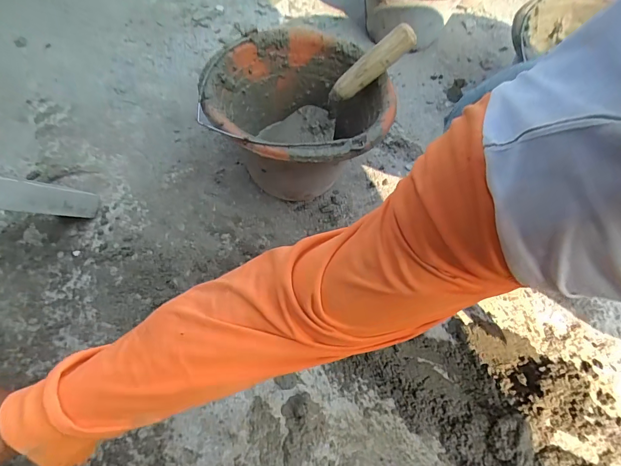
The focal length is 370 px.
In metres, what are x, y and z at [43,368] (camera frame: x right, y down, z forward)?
(-0.336, 0.170, 0.465)

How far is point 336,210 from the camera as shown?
60.0 cm

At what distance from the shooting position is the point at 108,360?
292 millimetres

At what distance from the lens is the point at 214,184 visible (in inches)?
24.24

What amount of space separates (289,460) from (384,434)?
119 millimetres

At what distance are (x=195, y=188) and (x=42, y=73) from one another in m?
0.47

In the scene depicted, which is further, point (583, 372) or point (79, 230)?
point (79, 230)

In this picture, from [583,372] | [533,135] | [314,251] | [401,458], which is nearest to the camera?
[533,135]

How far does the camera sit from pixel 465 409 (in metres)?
0.46

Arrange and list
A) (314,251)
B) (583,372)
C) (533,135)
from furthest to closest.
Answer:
(583,372), (314,251), (533,135)

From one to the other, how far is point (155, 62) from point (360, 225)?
72.1 centimetres

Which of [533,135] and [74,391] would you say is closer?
[533,135]

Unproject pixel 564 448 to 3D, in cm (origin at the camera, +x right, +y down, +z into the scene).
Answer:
(31.6, 26.7, 45.9)

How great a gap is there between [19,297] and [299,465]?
43.7 cm

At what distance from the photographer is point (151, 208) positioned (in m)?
0.59

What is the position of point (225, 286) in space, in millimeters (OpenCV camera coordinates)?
(-66, 41, 287)

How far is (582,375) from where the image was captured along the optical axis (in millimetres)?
505

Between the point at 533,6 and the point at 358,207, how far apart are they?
445 millimetres

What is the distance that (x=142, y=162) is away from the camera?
0.63 m

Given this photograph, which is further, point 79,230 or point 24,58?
point 24,58

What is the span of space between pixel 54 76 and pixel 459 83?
0.82 metres

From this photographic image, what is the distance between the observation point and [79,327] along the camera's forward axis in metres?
0.49

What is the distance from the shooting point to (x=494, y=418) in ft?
1.49
